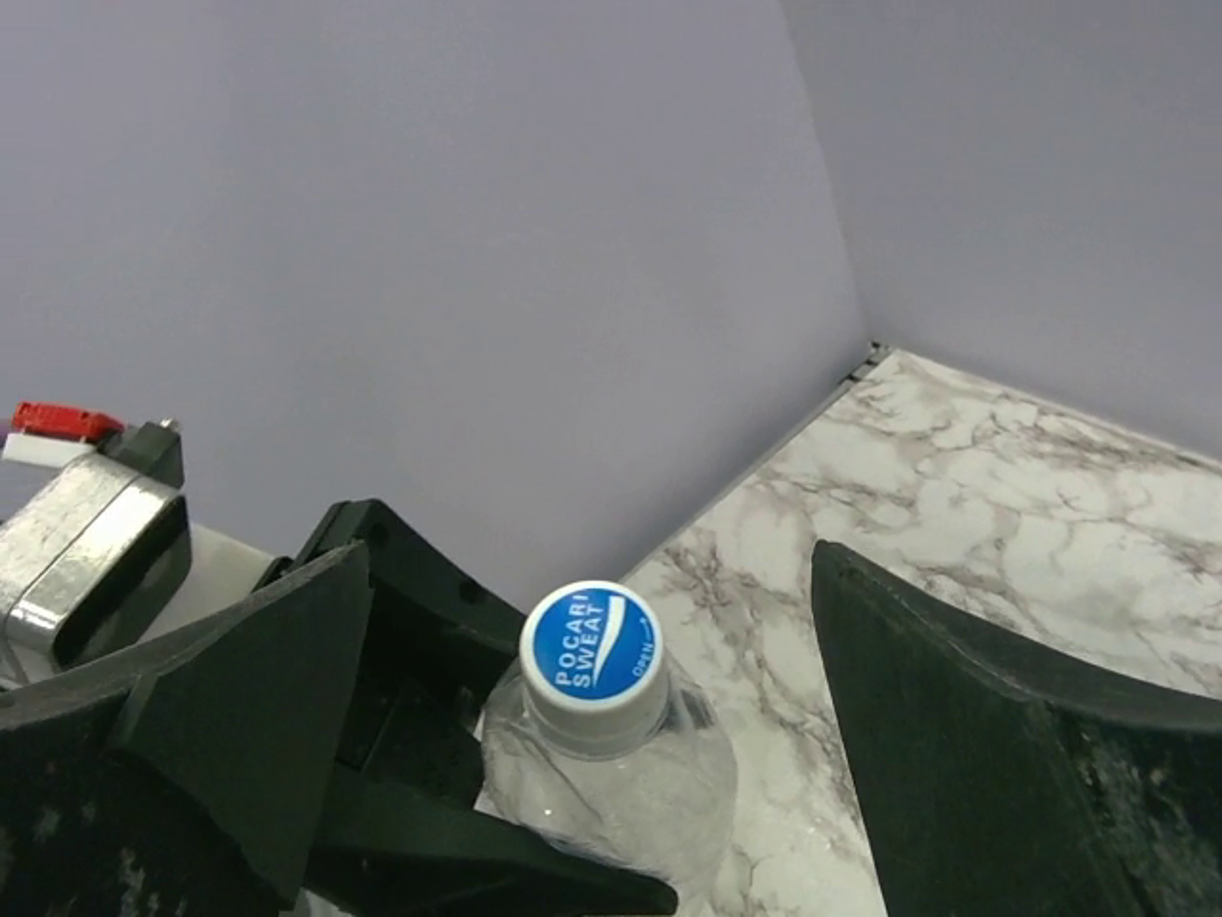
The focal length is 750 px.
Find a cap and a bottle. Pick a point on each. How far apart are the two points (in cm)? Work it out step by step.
Cap: pixel (592, 650), depth ≈ 14.8 cm
Bottle: pixel (608, 753), depth ≈ 15.8 cm
Difference in the image plane ≈ 2.5 cm
Depth difference = 15.8 − 14.8 = 1.0 cm
Distance = √(difference in the image plane² + depth difference²) = √(2.5² + 1.0²) = 2.7 cm
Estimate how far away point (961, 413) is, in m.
0.76
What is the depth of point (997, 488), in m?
0.69
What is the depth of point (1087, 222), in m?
0.57
